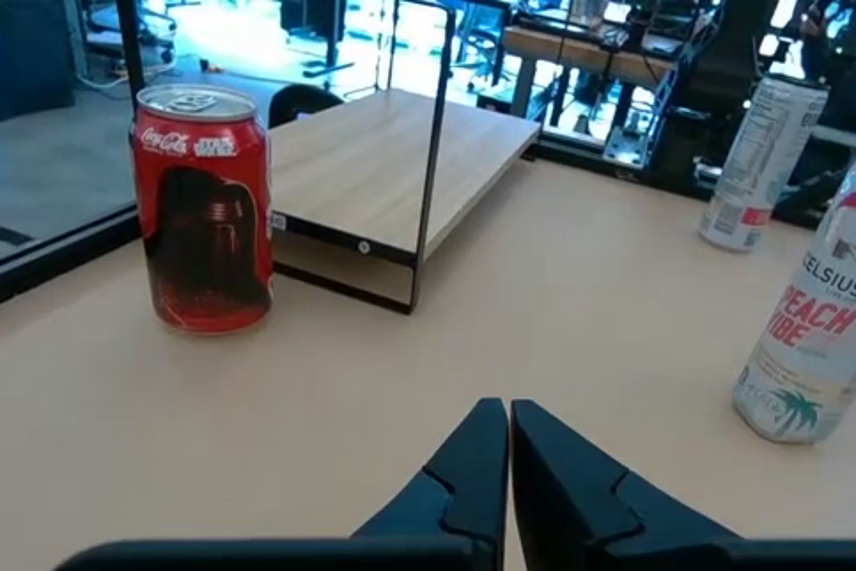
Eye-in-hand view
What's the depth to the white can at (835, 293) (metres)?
Roughly 0.267 metres.
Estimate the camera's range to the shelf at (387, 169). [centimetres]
Maybe 46.7 centimetres.
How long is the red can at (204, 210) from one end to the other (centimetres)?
Somewhere around 12.8 centimetres.
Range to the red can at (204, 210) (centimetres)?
The camera is 27.2 centimetres from the red can at (204, 210).
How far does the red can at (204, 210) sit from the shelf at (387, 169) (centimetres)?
Estimated: 21.8 centimetres.
